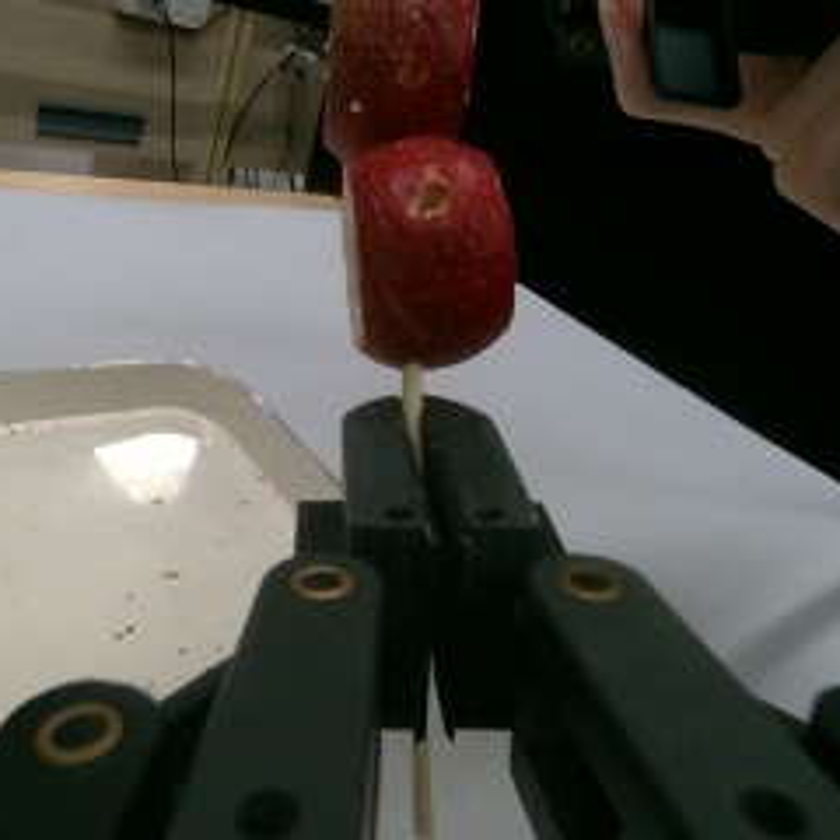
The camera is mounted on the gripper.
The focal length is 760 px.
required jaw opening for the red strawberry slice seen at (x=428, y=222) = 2.0 cm
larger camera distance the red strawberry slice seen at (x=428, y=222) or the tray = The tray
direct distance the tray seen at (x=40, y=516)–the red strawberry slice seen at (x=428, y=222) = 17.9 cm
